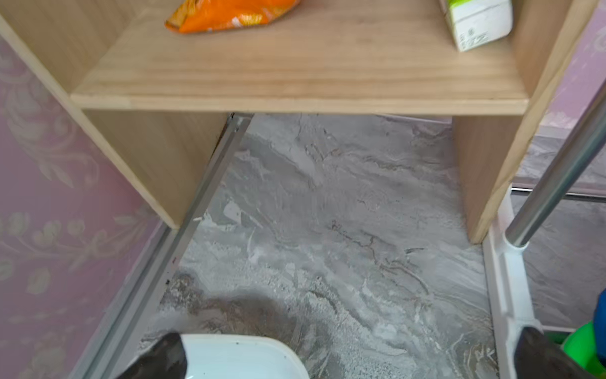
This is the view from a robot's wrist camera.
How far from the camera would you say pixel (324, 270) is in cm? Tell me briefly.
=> Seen from the camera, pixel (324, 270) lies at a depth of 40.3 cm.
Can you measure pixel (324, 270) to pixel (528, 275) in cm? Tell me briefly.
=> The Euclidean distance from pixel (324, 270) to pixel (528, 275) measures 23.6 cm.
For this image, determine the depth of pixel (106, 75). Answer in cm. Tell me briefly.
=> Pixel (106, 75) sits 32.0 cm from the camera.
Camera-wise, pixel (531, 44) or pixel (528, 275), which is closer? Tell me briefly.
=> Out of pixel (531, 44) and pixel (528, 275), closest to the camera is pixel (531, 44).
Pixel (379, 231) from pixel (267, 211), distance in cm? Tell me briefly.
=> In the real scene, pixel (379, 231) and pixel (267, 211) are separated by 14.8 cm, point to point.
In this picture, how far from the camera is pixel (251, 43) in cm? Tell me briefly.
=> The camera is separated from pixel (251, 43) by 31.3 cm.
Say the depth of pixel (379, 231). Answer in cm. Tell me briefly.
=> The z-distance from the camera to pixel (379, 231) is 42.0 cm.
